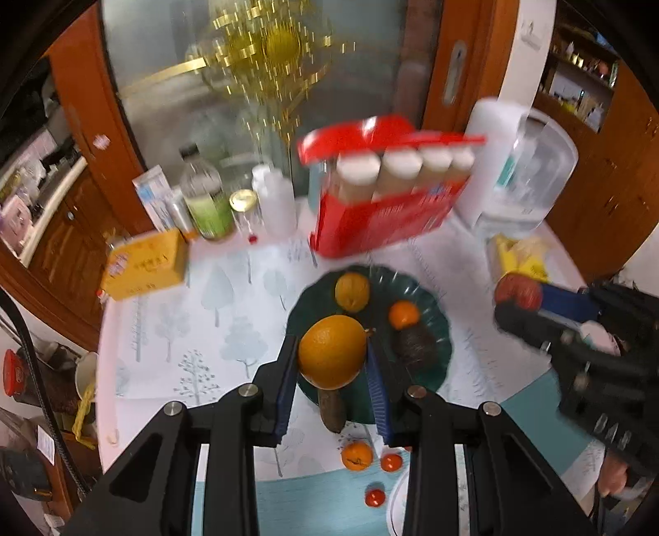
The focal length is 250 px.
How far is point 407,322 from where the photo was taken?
33.4 centimetres

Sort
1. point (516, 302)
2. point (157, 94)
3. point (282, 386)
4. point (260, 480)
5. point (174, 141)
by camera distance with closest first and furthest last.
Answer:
point (282, 386), point (516, 302), point (260, 480), point (157, 94), point (174, 141)

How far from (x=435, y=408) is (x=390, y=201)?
30.4cm

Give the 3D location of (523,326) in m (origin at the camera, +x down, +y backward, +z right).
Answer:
(0.023, -0.095, 0.095)

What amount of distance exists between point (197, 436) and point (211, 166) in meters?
0.406

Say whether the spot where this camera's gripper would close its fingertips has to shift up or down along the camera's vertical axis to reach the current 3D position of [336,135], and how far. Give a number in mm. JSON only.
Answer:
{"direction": "up", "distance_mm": 202}

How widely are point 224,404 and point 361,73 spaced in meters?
0.521

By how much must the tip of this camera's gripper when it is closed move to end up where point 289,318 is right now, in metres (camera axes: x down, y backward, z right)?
(0.019, -0.214, -0.053)

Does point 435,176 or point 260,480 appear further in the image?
point 435,176

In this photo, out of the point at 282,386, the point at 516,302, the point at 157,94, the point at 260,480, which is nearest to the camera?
the point at 282,386

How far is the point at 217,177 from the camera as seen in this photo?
0.376 m

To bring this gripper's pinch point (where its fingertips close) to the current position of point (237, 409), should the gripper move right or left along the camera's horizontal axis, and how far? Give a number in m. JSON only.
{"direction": "left", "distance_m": 0.027}

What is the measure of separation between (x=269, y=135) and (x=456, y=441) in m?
0.519

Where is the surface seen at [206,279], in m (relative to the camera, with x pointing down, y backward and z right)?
(0.000, -0.411, -0.214)

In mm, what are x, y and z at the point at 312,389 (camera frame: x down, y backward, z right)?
(139, -301, -20)

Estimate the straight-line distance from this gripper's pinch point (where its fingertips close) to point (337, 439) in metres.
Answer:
0.231

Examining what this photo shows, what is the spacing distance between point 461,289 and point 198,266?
481mm

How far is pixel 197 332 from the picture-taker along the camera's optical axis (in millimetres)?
356

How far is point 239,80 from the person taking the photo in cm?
31.4

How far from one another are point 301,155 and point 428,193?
206 millimetres

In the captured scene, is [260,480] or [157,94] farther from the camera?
[157,94]

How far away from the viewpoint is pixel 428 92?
1.278 ft

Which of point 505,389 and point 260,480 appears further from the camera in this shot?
point 505,389

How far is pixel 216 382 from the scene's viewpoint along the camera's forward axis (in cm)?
31.7

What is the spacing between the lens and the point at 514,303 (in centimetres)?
10.2

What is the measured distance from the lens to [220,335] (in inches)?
14.01

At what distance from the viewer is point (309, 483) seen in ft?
0.810
